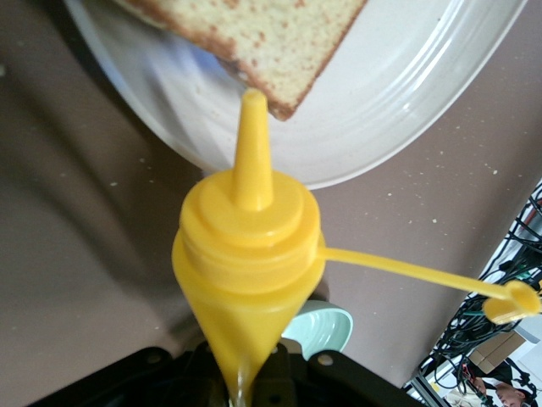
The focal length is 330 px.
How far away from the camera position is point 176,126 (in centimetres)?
11.7

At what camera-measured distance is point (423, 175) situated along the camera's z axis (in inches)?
10.83

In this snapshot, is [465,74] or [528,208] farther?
[528,208]

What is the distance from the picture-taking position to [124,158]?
13.4cm

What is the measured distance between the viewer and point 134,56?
100mm

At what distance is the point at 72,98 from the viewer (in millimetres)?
112

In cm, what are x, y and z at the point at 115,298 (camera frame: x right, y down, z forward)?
(-8.6, 5.1, 17.8)

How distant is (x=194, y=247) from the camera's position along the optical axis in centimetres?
8.5

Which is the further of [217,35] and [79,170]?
[79,170]

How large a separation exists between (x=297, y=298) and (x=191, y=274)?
30mm

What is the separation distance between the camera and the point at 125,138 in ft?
0.42

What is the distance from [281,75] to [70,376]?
8.33 inches

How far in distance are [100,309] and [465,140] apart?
0.30 m

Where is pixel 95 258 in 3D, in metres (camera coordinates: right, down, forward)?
(-0.085, 0.026, 0.156)

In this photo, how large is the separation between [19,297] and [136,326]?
2.74 inches

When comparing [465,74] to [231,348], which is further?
[465,74]

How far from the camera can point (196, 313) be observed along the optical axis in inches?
3.72

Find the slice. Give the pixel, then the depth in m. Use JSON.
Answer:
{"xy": [253, 33], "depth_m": 0.099}
